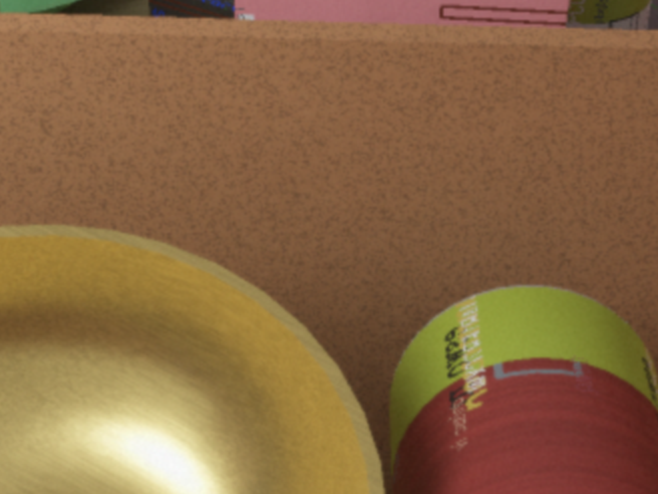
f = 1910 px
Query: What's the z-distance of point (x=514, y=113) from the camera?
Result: Its depth is about 0.469 m.
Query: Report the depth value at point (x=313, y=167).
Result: 0.479 m from the camera.
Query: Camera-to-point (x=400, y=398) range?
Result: The camera is 0.452 m from point (x=400, y=398).
